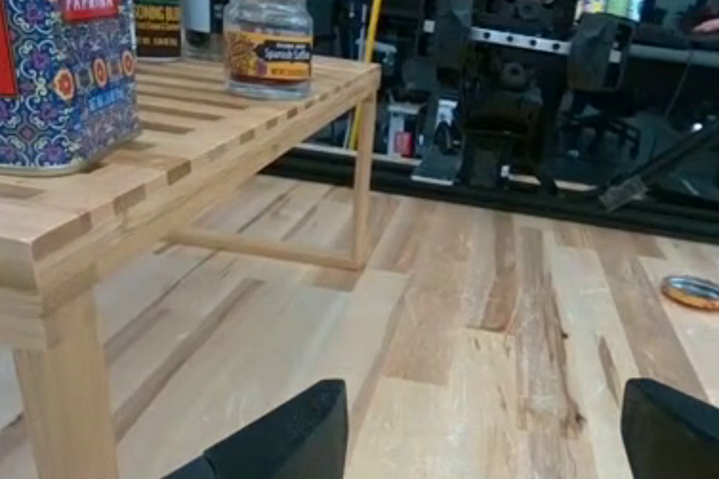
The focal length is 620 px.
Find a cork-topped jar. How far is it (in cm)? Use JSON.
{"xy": [269, 27], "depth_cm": 28.0}
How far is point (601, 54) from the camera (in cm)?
51.0
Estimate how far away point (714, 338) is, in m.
0.500
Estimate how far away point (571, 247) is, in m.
0.651
